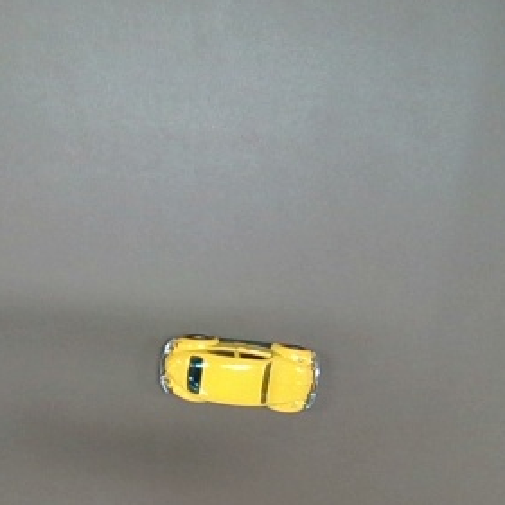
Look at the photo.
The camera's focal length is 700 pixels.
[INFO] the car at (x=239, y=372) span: 113 millimeters
